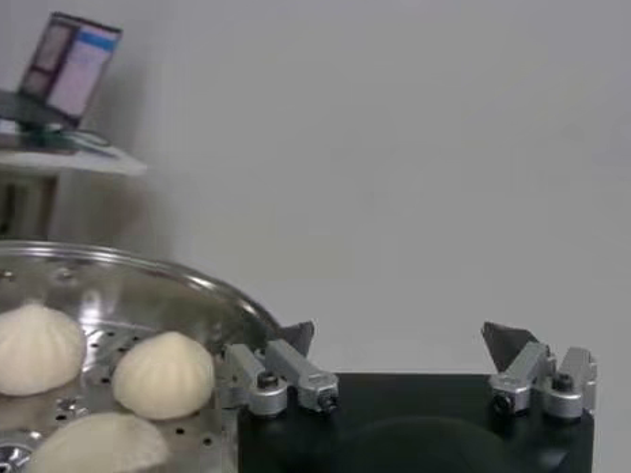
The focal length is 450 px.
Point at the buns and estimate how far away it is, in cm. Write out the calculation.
Pixel: (162, 373)
Opposite edges: (163, 333), (163, 419)
Size in the image = 419 − 333 = 86 px
Real size ≈ 6.6 cm
Distance from the camera = focal length × real size ÷ size in the image = 450 × 6.6 ÷ 86 = 34.5 cm
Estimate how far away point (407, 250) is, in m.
0.565
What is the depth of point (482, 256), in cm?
50.0
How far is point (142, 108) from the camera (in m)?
1.059
